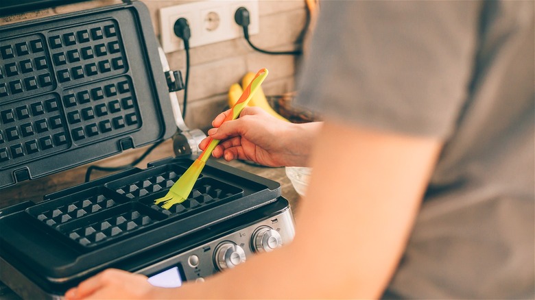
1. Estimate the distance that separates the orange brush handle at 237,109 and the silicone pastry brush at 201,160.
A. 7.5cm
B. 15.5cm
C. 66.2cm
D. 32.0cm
A
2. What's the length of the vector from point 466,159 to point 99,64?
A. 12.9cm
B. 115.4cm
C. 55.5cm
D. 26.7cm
C
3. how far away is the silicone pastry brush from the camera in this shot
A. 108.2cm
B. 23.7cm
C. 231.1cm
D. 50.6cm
A
